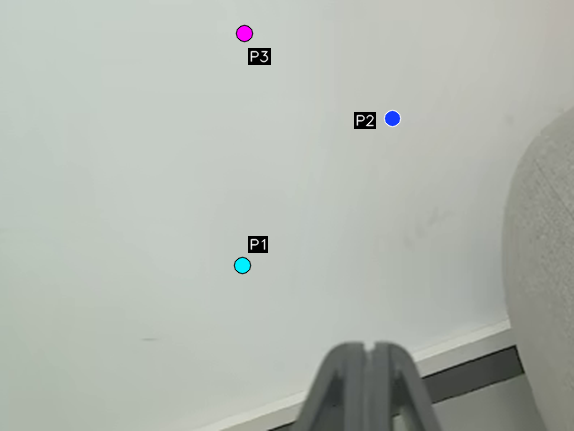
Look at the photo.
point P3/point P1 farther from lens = point P1
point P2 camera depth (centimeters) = 60.8
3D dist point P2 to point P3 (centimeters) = 13.6
